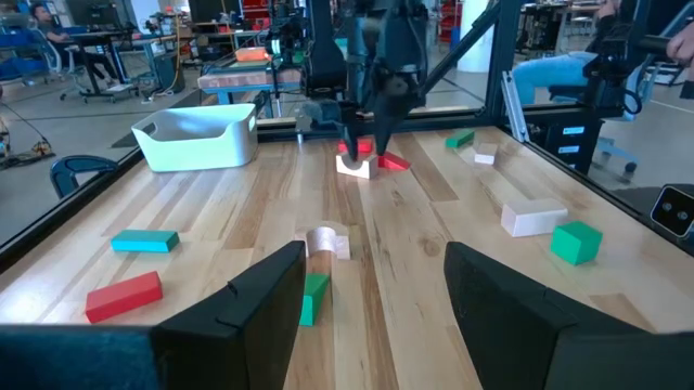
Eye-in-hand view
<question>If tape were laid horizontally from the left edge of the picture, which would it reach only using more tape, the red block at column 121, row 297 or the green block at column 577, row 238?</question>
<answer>the green block</answer>
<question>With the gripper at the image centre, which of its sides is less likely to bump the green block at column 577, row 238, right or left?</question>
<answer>left</answer>
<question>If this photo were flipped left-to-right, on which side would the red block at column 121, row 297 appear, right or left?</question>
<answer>right</answer>
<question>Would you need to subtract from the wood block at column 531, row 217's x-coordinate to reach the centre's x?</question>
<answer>yes</answer>
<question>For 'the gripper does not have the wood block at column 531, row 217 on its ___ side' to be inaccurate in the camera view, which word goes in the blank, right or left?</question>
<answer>right</answer>
